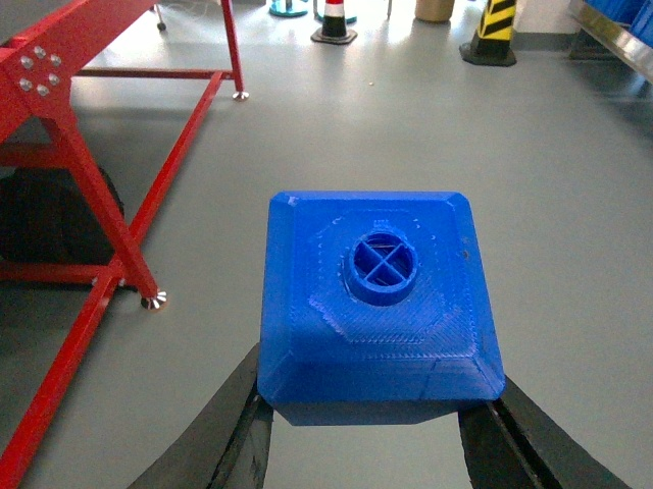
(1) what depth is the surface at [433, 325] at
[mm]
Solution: Approximately 76 millimeters
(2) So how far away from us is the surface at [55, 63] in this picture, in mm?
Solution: Approximately 782 millimeters
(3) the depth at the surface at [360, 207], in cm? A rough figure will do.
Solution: Approximately 9 centimeters
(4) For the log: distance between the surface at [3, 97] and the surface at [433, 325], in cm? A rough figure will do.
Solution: Approximately 87 centimeters
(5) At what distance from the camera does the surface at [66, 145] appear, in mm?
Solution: Approximately 847 millimeters
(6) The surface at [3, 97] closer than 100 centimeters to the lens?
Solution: Yes
